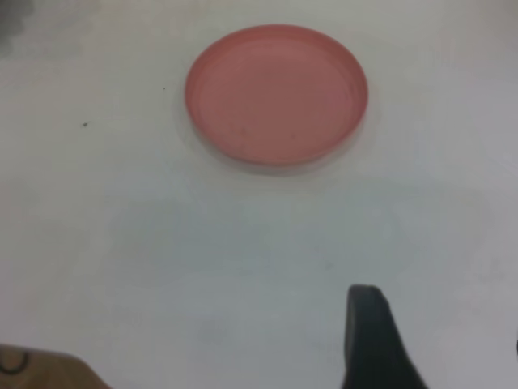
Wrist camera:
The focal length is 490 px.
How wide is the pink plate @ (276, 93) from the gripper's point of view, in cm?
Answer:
20.3 cm
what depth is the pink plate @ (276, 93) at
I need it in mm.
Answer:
565 mm
